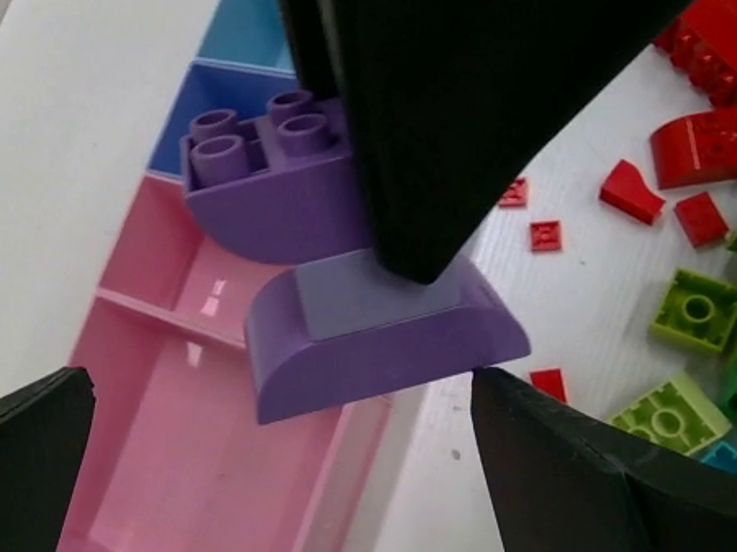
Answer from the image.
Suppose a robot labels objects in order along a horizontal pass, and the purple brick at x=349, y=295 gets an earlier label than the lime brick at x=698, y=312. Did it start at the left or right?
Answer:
left
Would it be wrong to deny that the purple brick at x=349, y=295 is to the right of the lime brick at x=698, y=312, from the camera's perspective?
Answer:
no
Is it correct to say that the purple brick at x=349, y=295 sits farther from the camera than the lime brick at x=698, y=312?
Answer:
no
